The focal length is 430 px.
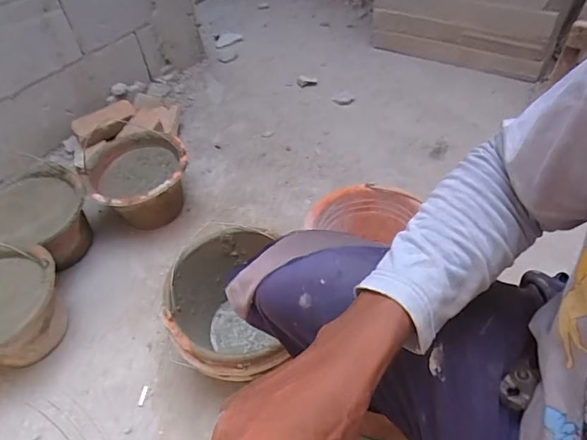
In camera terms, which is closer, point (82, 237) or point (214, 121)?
point (82, 237)

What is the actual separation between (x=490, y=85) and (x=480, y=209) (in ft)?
4.08

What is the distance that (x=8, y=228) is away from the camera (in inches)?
37.39

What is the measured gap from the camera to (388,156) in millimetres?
1237

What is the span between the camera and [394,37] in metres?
1.60

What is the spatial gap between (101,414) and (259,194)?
628 millimetres

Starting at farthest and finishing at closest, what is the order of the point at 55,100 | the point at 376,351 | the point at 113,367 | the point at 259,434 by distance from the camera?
1. the point at 55,100
2. the point at 113,367
3. the point at 376,351
4. the point at 259,434

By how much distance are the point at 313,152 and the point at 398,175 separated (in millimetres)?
257

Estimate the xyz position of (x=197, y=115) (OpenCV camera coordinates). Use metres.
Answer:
(-0.327, -0.359, 1.480)

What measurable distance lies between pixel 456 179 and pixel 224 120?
3.845 ft

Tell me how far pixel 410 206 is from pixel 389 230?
7.0 cm

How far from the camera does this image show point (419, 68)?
153.4 centimetres

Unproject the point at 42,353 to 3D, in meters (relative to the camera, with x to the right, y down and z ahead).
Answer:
(-0.504, 0.268, 0.868)

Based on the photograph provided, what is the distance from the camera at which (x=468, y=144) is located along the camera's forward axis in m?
1.23

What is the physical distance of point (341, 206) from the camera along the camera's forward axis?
36.11 inches

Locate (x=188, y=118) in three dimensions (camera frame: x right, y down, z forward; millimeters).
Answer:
(-354, -342, 1451)

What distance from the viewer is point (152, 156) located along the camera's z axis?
110.3 cm

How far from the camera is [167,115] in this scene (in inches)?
52.53

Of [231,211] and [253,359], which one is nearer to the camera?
[253,359]

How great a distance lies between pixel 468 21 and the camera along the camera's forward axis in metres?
1.41

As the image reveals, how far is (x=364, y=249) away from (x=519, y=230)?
137mm

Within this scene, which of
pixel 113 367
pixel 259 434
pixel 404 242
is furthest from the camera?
pixel 113 367

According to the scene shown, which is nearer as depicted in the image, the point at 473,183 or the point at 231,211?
the point at 473,183
